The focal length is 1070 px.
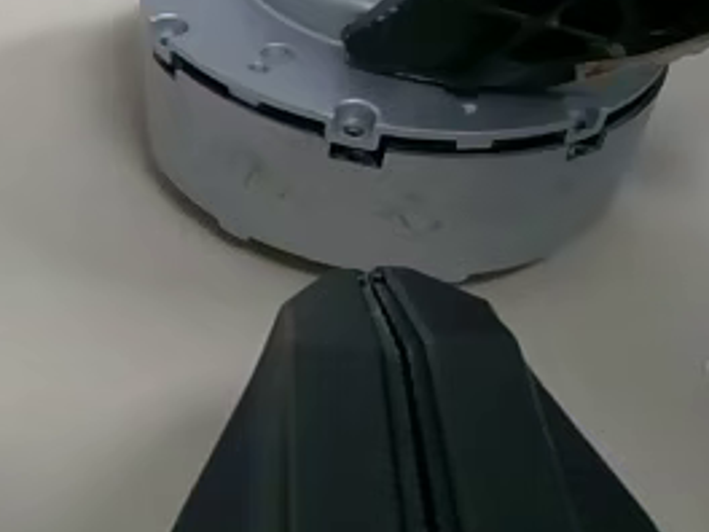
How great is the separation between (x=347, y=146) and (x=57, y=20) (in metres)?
0.09

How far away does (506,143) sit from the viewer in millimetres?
149

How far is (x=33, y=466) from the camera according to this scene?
0.13 metres

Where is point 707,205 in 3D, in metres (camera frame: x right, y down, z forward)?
(0.065, -0.011, 0.201)

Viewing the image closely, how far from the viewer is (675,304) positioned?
0.581 ft

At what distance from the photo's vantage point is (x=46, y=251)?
0.522 feet

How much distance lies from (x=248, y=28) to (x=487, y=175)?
0.140 feet

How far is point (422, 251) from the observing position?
16.4 cm

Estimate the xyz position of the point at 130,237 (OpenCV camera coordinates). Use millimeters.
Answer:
(-36, -4, 165)

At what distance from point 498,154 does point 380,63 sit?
0.070ft

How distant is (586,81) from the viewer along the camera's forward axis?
0.511 ft

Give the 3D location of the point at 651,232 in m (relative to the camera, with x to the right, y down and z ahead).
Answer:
(0.052, -0.006, 0.191)

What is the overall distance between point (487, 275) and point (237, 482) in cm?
11.1

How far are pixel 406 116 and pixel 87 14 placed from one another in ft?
0.31

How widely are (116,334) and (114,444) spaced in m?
0.02

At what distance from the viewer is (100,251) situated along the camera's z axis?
0.16 meters

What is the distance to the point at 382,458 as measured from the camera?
65 millimetres

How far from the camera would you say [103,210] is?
0.17 meters
